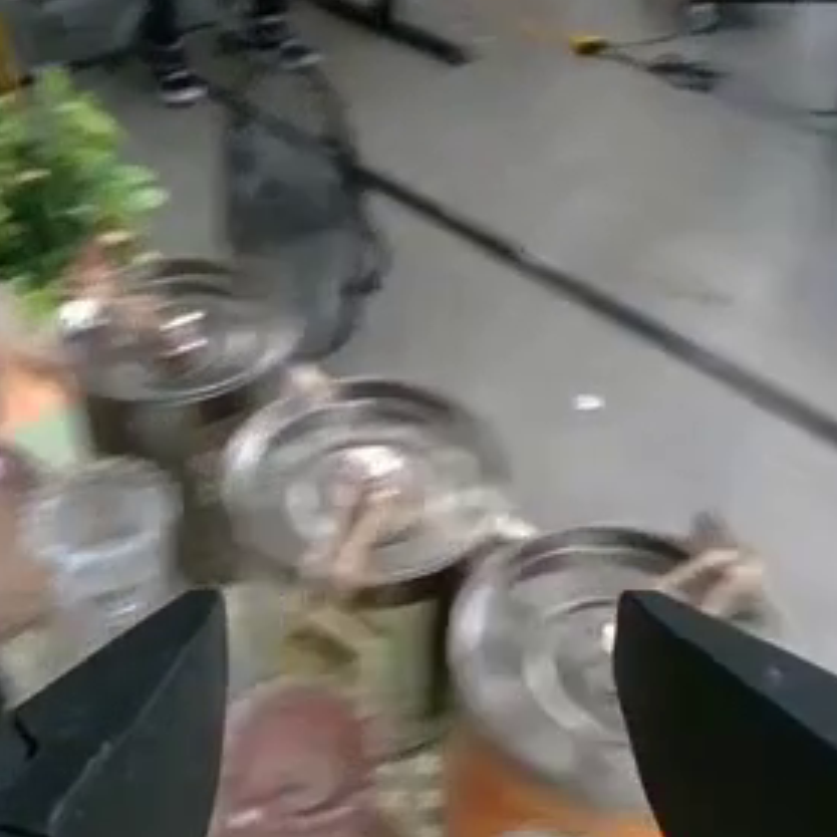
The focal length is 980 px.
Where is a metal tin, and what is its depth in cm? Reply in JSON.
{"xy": [359, 441], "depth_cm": 26.7}
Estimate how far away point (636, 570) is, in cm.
24.0
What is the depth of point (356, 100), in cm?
284.8
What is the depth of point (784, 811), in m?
0.074
